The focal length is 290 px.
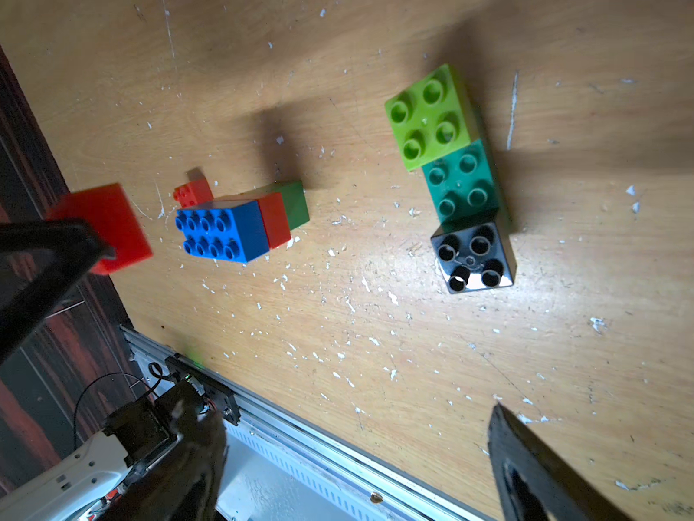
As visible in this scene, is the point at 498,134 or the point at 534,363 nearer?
the point at 498,134

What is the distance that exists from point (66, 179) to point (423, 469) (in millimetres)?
709

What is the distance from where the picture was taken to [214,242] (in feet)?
0.59

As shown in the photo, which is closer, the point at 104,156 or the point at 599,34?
the point at 599,34

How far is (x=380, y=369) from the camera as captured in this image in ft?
0.85

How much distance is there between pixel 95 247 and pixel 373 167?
5.79 inches

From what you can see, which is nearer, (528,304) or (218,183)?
(528,304)

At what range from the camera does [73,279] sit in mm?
105

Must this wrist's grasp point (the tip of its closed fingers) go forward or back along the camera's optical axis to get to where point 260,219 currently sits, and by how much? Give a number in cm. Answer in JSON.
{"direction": "forward", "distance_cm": 8.5}

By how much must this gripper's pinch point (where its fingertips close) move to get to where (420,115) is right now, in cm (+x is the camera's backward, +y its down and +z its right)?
(-3.1, -10.9, 3.0)

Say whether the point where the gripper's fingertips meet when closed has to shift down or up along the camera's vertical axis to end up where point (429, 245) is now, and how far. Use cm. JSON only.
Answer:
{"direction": "up", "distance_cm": 5.9}

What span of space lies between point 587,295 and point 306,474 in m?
0.43

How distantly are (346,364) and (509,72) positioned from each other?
0.24 metres

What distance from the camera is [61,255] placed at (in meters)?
0.10

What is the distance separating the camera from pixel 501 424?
0.282 ft

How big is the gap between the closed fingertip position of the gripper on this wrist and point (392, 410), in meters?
0.20

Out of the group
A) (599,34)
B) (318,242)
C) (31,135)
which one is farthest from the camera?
(31,135)

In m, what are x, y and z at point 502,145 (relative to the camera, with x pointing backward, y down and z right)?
(-0.147, -0.055, 0.079)

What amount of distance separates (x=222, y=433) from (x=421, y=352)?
0.536ft

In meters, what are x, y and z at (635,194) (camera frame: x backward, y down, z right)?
(-0.127, -0.027, 0.127)

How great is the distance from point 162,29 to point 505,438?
1.146 ft

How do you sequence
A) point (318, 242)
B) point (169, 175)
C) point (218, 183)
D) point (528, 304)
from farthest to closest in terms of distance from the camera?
point (169, 175) → point (218, 183) → point (318, 242) → point (528, 304)

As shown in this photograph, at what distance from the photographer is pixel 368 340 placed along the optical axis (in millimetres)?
254

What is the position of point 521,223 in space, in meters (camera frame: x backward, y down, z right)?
(-0.155, -0.018, 0.094)

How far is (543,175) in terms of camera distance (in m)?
0.14

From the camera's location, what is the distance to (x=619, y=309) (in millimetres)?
146

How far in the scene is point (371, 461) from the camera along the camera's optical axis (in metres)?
0.32
